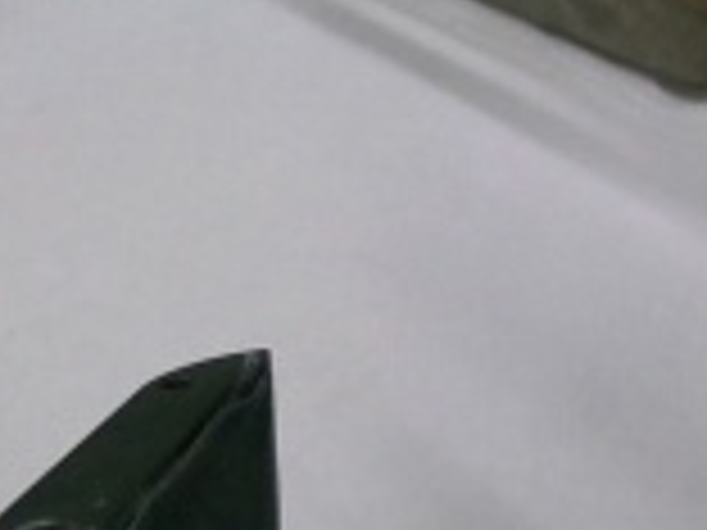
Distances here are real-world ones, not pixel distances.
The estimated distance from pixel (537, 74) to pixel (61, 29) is 13 cm.
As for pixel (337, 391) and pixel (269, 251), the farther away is pixel (269, 251).
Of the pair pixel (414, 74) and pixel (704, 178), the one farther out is pixel (414, 74).
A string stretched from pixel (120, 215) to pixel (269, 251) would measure 4 cm.
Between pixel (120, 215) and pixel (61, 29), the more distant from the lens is pixel (61, 29).
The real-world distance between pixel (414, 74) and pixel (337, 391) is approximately 9 cm.
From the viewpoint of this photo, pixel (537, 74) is 23 cm away.
